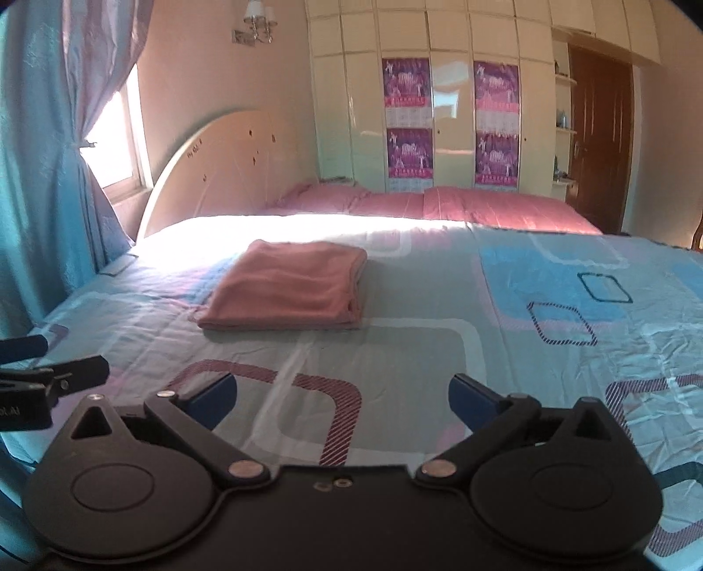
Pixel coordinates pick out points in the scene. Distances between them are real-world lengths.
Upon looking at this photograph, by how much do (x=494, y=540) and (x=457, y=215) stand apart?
1668 millimetres

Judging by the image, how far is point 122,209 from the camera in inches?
37.13

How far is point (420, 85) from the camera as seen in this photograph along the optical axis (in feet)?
7.29

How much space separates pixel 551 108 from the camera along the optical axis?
2055 mm

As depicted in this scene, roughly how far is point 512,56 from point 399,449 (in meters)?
2.99

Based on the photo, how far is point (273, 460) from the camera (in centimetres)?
30.0

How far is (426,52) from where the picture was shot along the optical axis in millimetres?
2043

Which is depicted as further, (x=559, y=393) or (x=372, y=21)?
(x=372, y=21)

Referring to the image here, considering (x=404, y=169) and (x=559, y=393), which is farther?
(x=404, y=169)

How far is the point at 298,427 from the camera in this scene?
339 millimetres

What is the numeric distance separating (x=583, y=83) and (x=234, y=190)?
134.08 inches

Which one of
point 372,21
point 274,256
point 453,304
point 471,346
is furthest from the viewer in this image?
point 372,21

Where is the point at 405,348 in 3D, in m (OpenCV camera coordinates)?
(0.078, 0.061, 0.439)

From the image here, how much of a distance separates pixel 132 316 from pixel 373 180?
2.55m

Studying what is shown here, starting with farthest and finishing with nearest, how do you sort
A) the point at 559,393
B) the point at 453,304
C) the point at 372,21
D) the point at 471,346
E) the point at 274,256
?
1. the point at 372,21
2. the point at 274,256
3. the point at 453,304
4. the point at 471,346
5. the point at 559,393

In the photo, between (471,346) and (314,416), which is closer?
(314,416)

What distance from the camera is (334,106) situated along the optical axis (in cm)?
245.4

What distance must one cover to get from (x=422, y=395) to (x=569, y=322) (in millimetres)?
299

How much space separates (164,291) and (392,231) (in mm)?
552

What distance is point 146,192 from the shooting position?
1040 millimetres

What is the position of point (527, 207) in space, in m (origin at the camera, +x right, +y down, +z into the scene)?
(1.069, -0.572, 1.696)

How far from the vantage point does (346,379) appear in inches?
15.66

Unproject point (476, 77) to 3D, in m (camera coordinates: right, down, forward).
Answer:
(1.047, -1.855, 2.079)
